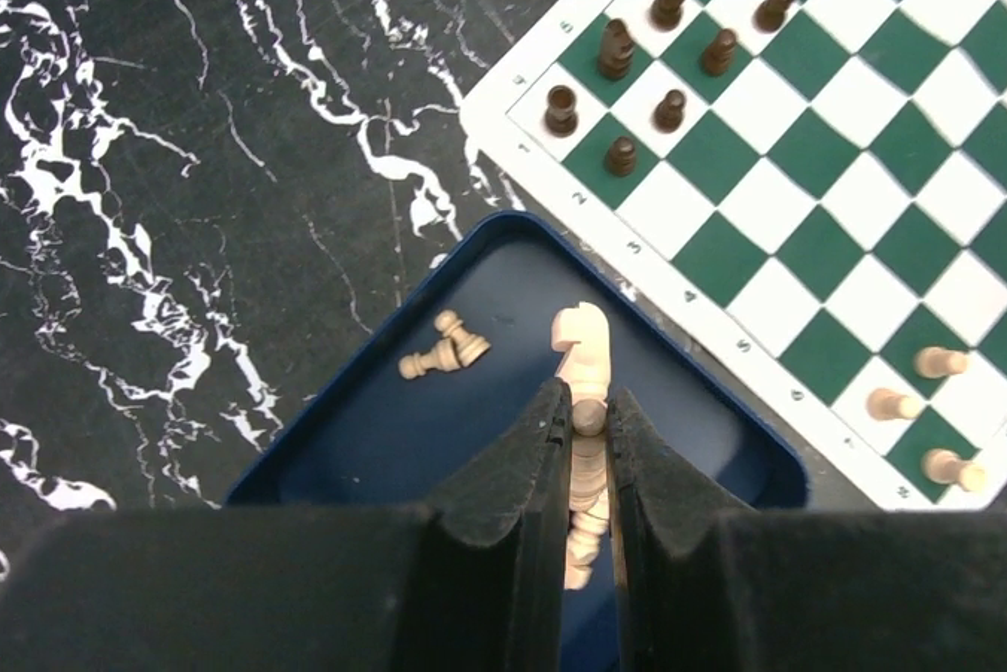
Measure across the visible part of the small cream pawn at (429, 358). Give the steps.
Actual span ≈ 2.7 cm
Opposite edges: (400, 365), (455, 353)
Span in pixels = √((455 - 400)² + (365 - 353)²) = 56 px
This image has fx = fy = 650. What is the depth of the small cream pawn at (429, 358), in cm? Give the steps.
Depth = focal length × actual span / span in pixels = 650 × 2.7 / 56 = 31.3 cm
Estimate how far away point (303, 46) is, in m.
0.322
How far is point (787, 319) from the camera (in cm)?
32.5
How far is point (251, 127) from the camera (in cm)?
31.9
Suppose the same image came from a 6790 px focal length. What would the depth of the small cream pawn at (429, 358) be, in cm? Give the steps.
Depth = focal length × actual span / span in pixels = 6790 × 2.7 / 56 = 327.4 cm
